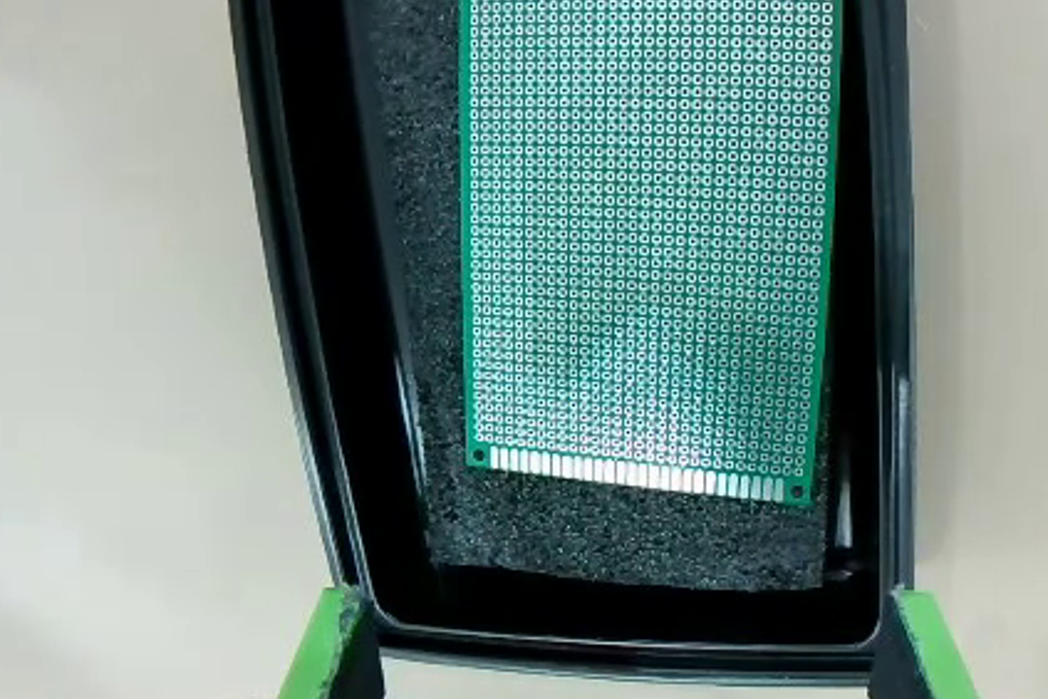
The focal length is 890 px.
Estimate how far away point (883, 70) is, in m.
0.152
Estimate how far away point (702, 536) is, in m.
0.204
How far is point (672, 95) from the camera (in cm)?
17.8
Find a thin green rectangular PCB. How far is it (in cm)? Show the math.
Location: (650, 73)
Endpoints: (464, 206), (830, 218)
Size in pixels = √((830 − 464)² + (218 − 206)²) = 366 px
Physical size ≈ 7.9 cm
Distance from the camera = focal length × physical size ÷ size in pixels = 890 × 7.9 ÷ 366 = 19.2 cm
